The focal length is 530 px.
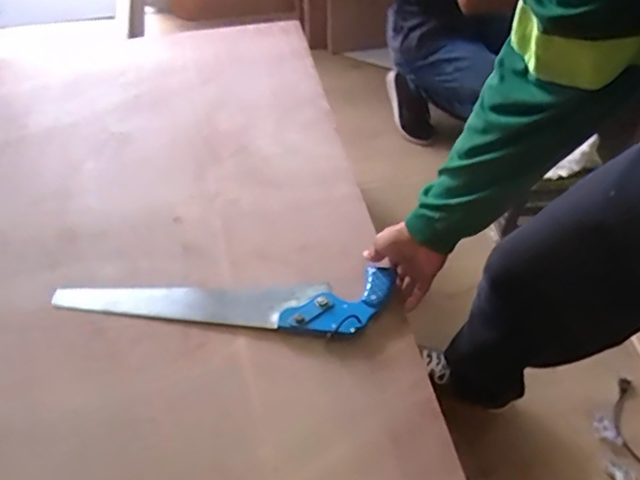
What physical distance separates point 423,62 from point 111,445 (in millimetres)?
1160

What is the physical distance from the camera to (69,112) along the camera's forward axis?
103.4cm

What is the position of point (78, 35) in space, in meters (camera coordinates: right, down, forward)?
(-0.610, -0.515, 1.337)

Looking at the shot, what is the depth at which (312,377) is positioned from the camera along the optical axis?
2.297 ft

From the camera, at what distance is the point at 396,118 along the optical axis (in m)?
1.56

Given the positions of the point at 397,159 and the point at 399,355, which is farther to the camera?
the point at 397,159

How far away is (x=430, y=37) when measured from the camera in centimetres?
135.7

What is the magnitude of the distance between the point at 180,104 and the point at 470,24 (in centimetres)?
72.5

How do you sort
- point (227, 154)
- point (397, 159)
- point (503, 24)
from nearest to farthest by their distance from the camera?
1. point (227, 154)
2. point (503, 24)
3. point (397, 159)

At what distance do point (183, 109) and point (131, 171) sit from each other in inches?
7.05

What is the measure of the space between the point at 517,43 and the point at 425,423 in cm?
43.6

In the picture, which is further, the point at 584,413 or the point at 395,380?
the point at 584,413

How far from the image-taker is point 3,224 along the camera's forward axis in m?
0.83

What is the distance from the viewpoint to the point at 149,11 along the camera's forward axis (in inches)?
72.67

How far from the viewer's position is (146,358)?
0.70 meters

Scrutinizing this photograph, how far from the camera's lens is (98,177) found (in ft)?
3.01

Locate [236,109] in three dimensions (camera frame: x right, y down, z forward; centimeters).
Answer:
(-16.3, -25.0, 103.1)

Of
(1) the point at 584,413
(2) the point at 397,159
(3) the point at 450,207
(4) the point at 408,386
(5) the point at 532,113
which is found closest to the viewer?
(5) the point at 532,113

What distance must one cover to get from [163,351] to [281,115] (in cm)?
51.4

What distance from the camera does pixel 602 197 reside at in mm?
599

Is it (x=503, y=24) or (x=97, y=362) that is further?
(x=503, y=24)

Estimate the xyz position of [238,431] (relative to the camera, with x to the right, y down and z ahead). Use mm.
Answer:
(-102, 240, 647)

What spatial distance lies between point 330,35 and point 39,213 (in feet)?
4.32
